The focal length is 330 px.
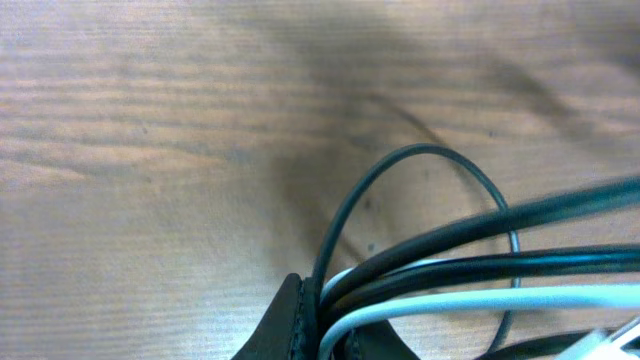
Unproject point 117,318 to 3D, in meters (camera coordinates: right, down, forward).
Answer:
(-0.119, 0.080, 0.186)

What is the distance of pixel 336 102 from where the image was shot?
218mm

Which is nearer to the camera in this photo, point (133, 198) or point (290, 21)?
point (133, 198)

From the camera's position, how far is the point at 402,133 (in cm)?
21.5

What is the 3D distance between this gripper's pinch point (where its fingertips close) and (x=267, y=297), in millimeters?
107

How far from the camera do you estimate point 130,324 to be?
186 mm

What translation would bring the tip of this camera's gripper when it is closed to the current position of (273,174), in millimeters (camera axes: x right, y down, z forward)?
(-30, -37, 111)

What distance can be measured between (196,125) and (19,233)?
0.123 meters

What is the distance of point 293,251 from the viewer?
19.7cm

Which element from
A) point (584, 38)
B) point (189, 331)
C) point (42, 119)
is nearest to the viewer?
point (189, 331)

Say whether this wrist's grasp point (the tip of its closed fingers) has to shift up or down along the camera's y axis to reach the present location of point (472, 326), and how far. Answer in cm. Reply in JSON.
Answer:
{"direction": "down", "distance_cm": 5.3}

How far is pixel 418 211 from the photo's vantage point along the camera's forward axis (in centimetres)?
20.5

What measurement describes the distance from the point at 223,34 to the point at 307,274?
172 millimetres

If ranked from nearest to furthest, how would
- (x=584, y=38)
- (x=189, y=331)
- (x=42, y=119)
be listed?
(x=189, y=331) < (x=42, y=119) < (x=584, y=38)

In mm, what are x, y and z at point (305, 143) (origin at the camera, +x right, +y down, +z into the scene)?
(-11, -24, 211)

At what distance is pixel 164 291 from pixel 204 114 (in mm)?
112

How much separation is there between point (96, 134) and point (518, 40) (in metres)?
0.298

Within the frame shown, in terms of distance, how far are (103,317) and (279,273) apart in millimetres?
104

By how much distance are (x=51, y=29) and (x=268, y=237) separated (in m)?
0.209

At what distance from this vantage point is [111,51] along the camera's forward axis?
8.68 inches

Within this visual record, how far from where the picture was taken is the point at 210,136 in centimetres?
21.0

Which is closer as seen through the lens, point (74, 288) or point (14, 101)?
point (74, 288)

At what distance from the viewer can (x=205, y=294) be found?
0.190 metres

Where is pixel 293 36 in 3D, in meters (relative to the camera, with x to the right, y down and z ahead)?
(-0.021, -0.101, 0.227)

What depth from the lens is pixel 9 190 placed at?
19.9 cm

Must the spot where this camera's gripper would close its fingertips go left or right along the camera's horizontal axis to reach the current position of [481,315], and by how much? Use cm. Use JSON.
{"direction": "right", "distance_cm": 9.6}

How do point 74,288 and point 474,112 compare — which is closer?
point 74,288
